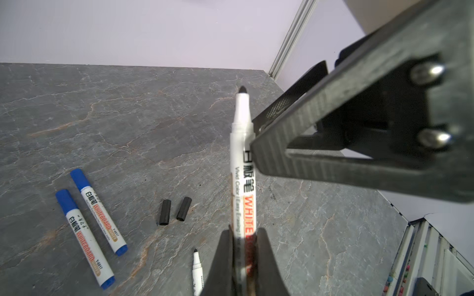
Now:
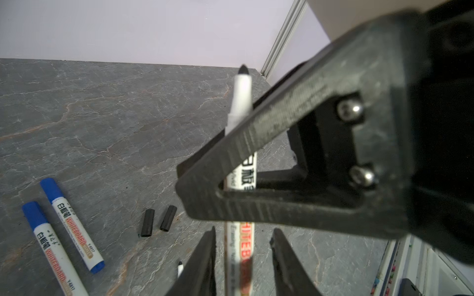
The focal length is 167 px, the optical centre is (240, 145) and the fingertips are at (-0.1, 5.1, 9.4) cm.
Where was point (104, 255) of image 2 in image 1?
[126, 240]
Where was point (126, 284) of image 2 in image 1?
[147, 267]
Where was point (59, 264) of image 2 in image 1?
[88, 245]
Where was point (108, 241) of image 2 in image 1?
[130, 228]
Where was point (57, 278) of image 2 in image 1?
[87, 258]
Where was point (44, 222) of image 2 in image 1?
[74, 208]
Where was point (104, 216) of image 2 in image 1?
[125, 205]
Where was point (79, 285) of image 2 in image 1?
[106, 265]
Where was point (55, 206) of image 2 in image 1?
[84, 194]
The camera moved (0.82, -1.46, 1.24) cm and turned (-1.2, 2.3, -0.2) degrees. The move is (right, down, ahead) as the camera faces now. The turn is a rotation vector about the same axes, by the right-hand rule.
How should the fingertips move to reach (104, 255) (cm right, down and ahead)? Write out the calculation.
Same point in image 1: (126, 240)
Lens distortion: small
Corrected for the turn = (126, 240) rotated by (1.2, -2.3, 0.2) degrees = (117, 238)
Disparity in y = 238 - 255 = -17 px
Pixels from centre = 238 - 145 = 93 px
Depth = (focal length * move down - pixels from centre * move ahead) / disparity = (167 * (-1.46) - 93 * 1.24) / (-17) = (-243.82 - 115.32) / (-17) = -359.14 / (-17) = 21.1 cm
Right of the camera ≈ -17.3 cm
Down from the camera ≈ 13.0 cm
From the fingertips = (right, down, depth) - fingertips = (-17.3, 13.0, 21.1) - (-0.1, 5.1, 9.4) = (-17.2, 7.9, 11.7) cm
If I closed now, would that point be between the fingertips? no
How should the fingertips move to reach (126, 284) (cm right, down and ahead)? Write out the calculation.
Same point in image 1: (147, 267)
Lens distortion: small
Corrected for the turn = (147, 267) rotated by (1.2, -2.3, 0.2) degrees = (139, 264)
Disparity in y = 264 - 284 = -20 px
Pixels from centre = 264 - 145 = 119 px
Depth = (focal length * move down - pixels from centre * move ahead) / disparity = (167 * (-1.46) - 119 * 1.24) / (-20) = (-243.82 - 147.56) / (-20) = -391.38 / (-20) = 19.6 cm
Right of the camera ≈ -13.4 cm
Down from the camera ≈ 15.3 cm
From the fingertips = (right, down, depth) - fingertips = (-13.4, 15.3, 19.6) - (-0.1, 5.1, 9.4) = (-13.3, 10.2, 10.2) cm
If I closed now, would that point be between the fingertips? no
